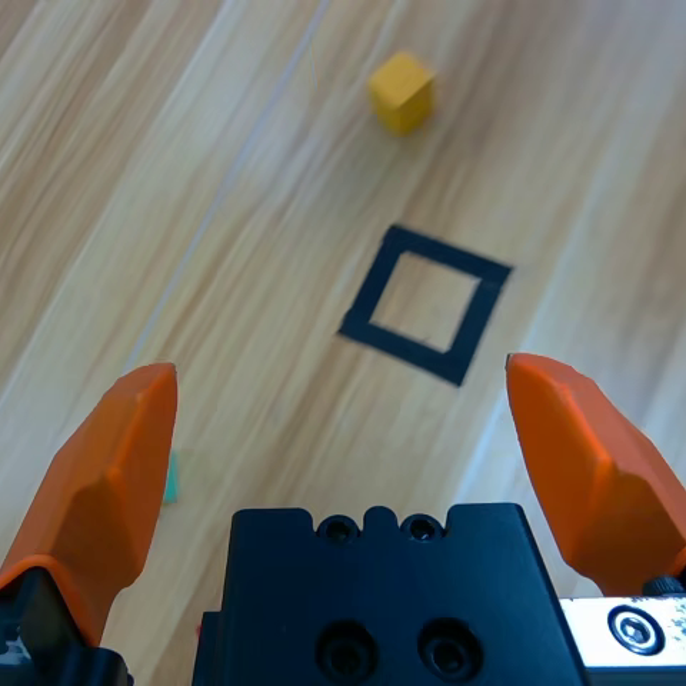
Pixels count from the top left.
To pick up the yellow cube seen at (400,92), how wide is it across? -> ~5.5 centimetres
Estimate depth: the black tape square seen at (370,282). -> ~44.7 centimetres
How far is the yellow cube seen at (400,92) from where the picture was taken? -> ~43.5 centimetres
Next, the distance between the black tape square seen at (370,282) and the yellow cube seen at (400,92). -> ~14.9 centimetres
